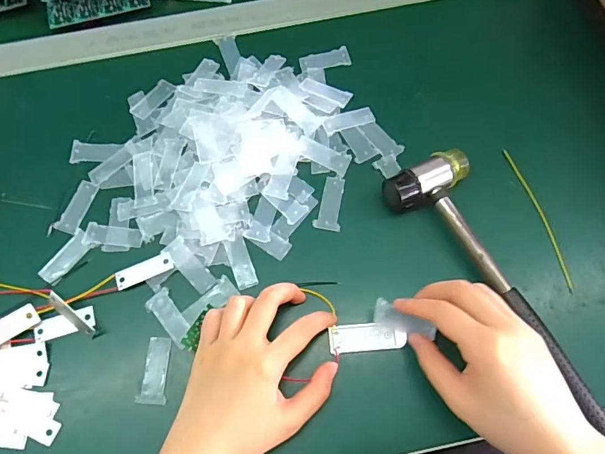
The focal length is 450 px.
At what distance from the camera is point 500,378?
253mm

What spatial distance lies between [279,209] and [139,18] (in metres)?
0.27

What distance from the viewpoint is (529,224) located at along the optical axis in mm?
374

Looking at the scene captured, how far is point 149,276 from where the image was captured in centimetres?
35.8

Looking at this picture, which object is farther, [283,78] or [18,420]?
[283,78]

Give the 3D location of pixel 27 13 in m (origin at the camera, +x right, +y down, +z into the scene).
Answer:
(-0.299, -0.232, 0.486)

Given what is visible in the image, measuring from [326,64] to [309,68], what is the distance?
0.057 ft

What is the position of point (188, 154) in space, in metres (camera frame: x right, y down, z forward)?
(-0.099, -0.063, 0.387)

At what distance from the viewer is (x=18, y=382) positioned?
0.33 m

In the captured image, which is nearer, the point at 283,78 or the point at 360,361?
the point at 360,361

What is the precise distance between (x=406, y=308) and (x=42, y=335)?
0.919 ft

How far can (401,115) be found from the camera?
40.7cm

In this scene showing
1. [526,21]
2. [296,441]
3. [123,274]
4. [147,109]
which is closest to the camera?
[296,441]

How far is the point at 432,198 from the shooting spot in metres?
0.36

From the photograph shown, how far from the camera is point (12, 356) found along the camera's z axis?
1.119 feet

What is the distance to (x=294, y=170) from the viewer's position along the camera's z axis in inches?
14.87

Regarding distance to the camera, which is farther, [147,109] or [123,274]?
[147,109]

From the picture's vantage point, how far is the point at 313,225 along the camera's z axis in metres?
0.37

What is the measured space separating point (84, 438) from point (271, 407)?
144 mm

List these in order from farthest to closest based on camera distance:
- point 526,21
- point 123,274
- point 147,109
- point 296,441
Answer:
point 526,21 → point 147,109 → point 123,274 → point 296,441

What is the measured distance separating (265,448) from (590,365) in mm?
249

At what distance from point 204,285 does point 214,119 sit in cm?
14.3

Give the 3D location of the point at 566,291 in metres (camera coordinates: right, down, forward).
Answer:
(0.207, 0.051, 0.350)
